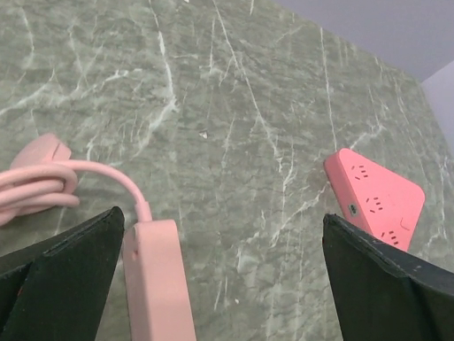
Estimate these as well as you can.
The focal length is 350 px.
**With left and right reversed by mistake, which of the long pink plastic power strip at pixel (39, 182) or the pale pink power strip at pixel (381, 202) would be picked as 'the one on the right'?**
the long pink plastic power strip

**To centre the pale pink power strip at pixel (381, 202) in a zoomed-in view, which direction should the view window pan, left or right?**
right

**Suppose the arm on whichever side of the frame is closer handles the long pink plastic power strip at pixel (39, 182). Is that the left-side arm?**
yes

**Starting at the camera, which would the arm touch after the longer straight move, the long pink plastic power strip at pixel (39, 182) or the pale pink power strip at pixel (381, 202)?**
the pale pink power strip

